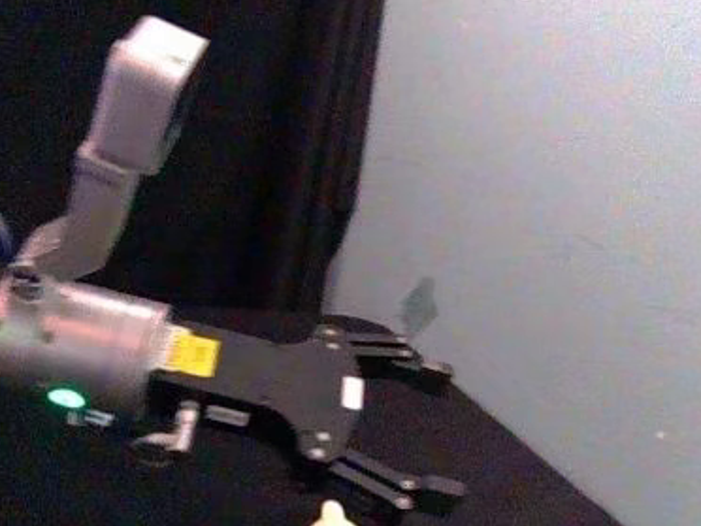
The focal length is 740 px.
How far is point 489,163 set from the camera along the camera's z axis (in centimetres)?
73.6

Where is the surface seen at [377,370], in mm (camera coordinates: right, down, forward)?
(14, 56, 387)

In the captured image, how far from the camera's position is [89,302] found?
0.325m

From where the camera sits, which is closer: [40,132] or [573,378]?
[573,378]

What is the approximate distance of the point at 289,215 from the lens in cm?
95.9

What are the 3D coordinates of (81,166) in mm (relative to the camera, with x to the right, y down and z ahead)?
(-96, -35, 263)

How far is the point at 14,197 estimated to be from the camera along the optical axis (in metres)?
0.838

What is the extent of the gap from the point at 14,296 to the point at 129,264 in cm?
61.9

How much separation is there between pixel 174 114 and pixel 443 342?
0.566 metres

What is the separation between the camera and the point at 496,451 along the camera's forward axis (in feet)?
2.039

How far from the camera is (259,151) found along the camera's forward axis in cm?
95.8

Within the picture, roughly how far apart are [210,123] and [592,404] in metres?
0.565

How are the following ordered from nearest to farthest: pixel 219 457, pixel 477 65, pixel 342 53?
pixel 219 457 → pixel 477 65 → pixel 342 53

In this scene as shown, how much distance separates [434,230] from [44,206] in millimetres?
453

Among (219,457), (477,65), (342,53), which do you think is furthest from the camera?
(342,53)

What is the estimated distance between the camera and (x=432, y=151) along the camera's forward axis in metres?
0.827

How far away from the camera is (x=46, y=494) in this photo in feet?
1.458

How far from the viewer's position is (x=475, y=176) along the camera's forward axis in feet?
2.472

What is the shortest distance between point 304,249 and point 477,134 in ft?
1.035

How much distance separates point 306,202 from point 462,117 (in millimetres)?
261

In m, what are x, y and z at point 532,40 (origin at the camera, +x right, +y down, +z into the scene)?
(0.162, -0.199, 0.693)

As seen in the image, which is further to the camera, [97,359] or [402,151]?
[402,151]

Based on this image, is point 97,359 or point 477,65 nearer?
point 97,359
